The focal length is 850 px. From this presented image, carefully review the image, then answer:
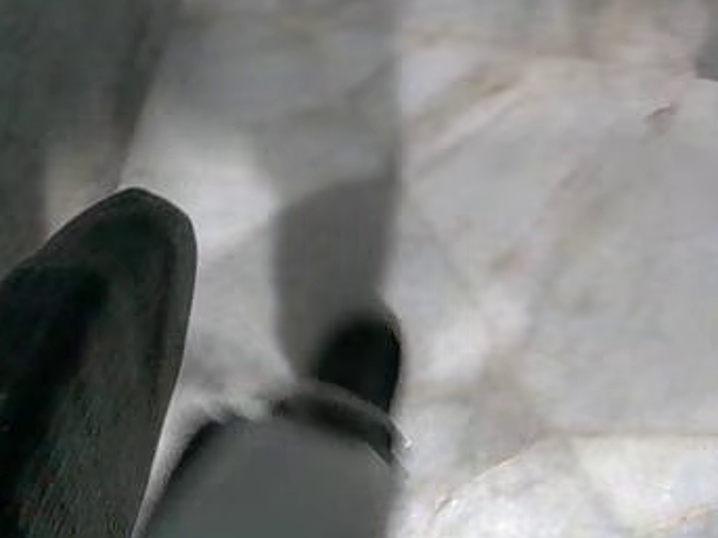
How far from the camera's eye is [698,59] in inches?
25.10

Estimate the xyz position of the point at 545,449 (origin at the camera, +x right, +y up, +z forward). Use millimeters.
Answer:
(141, -135, 657)

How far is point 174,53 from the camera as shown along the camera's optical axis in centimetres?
66.5

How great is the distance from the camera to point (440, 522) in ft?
2.184

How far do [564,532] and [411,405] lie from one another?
0.148 metres

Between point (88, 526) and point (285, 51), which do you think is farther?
point (285, 51)

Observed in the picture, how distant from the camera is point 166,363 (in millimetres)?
98

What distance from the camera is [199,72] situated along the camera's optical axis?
0.664 metres

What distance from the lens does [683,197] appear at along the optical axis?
0.642 metres

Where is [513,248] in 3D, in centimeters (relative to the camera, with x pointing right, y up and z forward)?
(11.9, 1.6, 65.2)

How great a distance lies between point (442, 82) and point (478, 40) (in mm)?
43

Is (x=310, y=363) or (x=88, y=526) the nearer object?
(x=88, y=526)

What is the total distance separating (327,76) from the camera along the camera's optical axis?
0.657 m

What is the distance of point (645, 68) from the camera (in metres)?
0.640

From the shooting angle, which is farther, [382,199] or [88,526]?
[382,199]

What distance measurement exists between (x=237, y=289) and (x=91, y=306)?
0.598 metres

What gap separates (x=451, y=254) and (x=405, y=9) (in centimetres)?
19.4

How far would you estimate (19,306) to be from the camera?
0.238 feet

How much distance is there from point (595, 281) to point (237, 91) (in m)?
0.312

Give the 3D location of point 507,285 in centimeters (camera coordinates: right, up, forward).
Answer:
(11.3, -1.3, 65.3)

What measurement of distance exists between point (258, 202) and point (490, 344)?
0.208 meters
